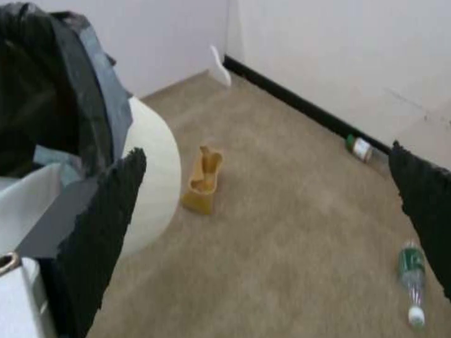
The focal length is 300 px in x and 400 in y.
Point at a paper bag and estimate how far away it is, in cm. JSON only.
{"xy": [204, 178], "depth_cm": 86.1}
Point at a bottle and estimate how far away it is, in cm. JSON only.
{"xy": [414, 284], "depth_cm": 73.2}
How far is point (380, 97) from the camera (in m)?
1.091
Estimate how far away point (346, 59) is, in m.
1.129
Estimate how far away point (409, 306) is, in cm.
72.4
